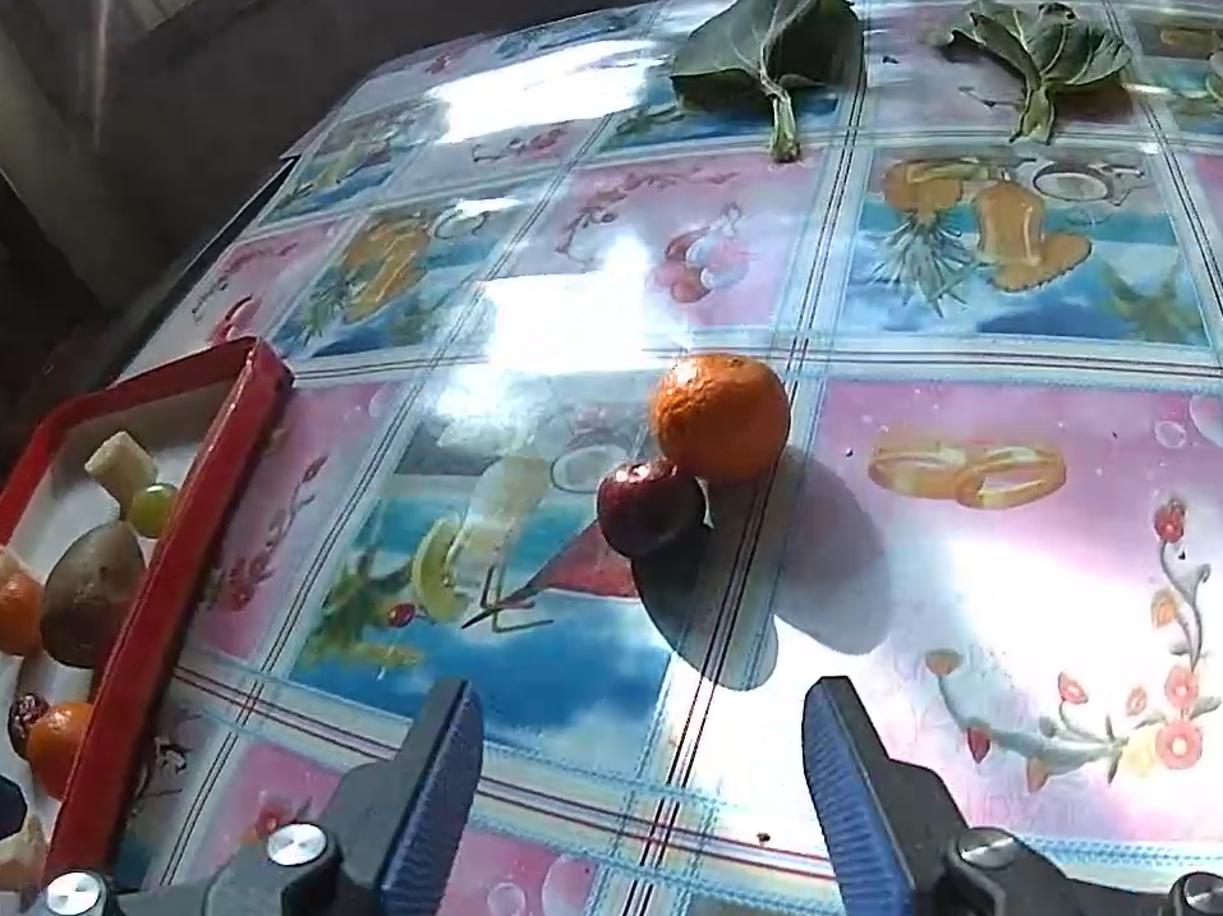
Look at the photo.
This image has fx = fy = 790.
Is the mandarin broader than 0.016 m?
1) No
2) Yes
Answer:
2
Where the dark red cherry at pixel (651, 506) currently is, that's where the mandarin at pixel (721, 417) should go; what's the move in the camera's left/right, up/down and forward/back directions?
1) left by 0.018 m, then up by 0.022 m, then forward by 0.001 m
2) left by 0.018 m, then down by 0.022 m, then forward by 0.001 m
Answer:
2
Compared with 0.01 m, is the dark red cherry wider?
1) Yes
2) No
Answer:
1
